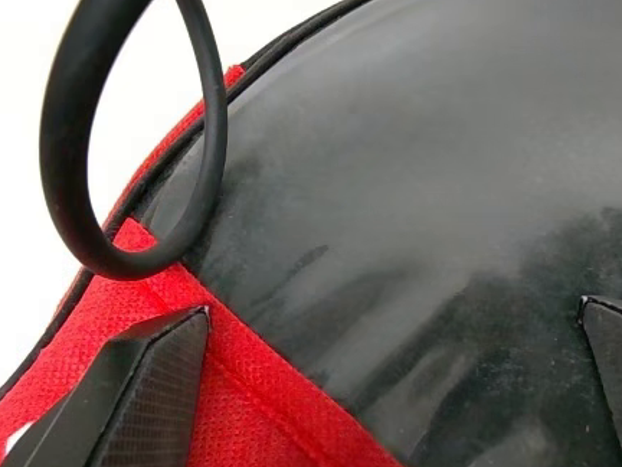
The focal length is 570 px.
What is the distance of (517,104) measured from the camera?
0.415 ft

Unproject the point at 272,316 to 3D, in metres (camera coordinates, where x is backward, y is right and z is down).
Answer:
(-0.107, -0.007, 0.016)

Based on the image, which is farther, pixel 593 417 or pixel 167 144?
pixel 167 144

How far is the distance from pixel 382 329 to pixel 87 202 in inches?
2.16

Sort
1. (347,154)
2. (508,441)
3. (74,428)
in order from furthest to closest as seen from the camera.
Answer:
(347,154)
(508,441)
(74,428)

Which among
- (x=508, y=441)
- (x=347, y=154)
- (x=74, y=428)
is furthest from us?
(x=347, y=154)

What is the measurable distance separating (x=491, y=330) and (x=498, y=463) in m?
0.023

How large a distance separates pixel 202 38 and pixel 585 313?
9.1cm

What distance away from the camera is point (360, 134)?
126 mm

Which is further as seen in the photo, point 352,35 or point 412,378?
point 352,35

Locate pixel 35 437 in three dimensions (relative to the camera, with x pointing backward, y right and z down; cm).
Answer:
(-6.3, -3.1, 2.3)

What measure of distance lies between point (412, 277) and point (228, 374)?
0.039 metres

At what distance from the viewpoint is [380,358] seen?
0.328 feet

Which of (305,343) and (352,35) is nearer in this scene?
(305,343)

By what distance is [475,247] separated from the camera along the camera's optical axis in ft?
0.360

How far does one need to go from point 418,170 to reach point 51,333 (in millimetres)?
84

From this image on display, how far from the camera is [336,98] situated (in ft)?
0.434

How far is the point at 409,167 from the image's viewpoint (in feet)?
0.396

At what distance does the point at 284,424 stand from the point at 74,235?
1.72 inches

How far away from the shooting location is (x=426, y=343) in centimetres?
10.0

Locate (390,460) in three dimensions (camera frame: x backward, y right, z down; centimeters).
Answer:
(-8.4, 1.2, 3.5)

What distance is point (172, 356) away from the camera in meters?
0.084

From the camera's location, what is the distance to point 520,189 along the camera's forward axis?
11.5cm
